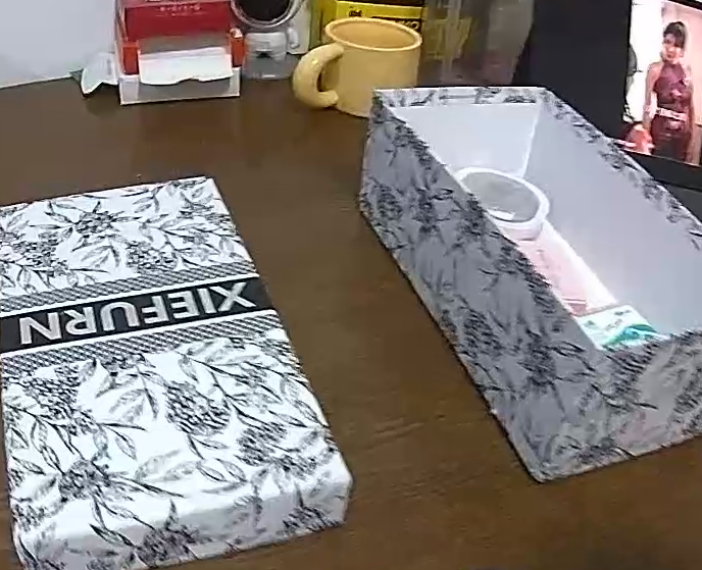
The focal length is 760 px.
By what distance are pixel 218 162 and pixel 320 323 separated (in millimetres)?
211

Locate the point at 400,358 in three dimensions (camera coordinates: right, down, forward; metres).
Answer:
(0.031, 0.044, 0.466)

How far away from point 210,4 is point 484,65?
0.28m

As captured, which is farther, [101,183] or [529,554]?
[101,183]

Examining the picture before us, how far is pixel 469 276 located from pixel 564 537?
157mm

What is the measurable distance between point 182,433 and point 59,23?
561 millimetres

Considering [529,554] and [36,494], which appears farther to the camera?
[529,554]

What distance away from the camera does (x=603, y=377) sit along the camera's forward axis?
0.35 m

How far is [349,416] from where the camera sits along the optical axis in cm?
42.3

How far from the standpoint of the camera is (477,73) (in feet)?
2.50

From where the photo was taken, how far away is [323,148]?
665mm

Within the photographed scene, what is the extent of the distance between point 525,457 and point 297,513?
0.450 ft

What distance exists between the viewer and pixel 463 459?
40.9 centimetres

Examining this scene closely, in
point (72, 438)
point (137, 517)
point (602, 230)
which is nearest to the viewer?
point (137, 517)

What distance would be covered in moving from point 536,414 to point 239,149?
369 mm

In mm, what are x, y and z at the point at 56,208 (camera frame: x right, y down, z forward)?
(-196, -55, 486)

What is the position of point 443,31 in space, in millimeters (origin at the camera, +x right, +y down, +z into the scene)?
(101, -261, 750)

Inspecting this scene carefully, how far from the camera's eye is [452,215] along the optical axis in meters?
0.45

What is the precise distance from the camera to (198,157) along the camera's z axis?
630 mm

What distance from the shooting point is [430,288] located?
0.49 metres

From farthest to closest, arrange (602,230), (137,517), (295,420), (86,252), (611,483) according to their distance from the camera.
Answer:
(602,230)
(86,252)
(611,483)
(295,420)
(137,517)

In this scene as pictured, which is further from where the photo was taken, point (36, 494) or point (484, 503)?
point (484, 503)

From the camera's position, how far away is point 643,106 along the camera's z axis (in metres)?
0.69
